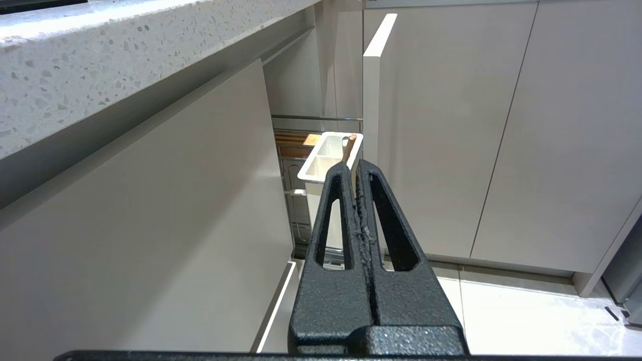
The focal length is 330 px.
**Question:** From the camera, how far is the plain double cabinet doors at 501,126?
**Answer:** 70.8 cm

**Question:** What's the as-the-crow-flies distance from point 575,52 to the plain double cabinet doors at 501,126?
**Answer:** 17.9 cm

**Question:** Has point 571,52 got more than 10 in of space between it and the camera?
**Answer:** Yes

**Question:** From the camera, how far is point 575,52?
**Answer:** 59.4 cm

